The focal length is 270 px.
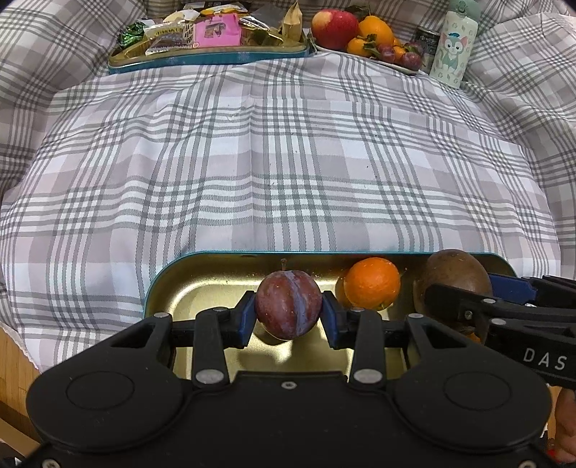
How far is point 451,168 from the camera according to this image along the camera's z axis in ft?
0.837

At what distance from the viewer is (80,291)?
6.17 inches

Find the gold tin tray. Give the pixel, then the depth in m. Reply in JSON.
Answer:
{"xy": [187, 288], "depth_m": 0.177}

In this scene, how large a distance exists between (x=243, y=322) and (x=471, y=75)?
56.8cm

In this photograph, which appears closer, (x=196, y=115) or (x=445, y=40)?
(x=196, y=115)

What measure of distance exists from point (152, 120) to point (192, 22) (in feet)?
0.678

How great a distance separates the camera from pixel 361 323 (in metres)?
0.091

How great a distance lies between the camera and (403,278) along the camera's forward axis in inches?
7.77

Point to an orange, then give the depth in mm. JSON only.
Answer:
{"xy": [373, 283], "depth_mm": 167}

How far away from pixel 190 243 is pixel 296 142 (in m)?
0.135

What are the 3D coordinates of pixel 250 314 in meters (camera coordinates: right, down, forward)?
(-0.019, 0.037, 0.122)

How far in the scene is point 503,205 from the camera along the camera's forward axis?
0.782ft

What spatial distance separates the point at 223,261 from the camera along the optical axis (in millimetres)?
173

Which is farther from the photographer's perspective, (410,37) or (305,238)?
(410,37)

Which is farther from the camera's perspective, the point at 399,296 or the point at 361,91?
the point at 361,91

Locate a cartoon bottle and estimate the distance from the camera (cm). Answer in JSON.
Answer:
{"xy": [452, 47], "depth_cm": 32.2}

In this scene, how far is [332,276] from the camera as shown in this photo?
19.3 centimetres

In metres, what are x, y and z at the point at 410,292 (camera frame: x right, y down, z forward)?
(0.095, 0.046, 0.195)

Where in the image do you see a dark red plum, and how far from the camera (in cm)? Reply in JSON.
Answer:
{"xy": [288, 310], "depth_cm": 12.9}

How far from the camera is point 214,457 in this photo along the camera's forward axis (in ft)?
0.117

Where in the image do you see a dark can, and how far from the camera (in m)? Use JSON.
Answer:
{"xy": [425, 40], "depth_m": 0.363}

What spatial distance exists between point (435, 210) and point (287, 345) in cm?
17.4
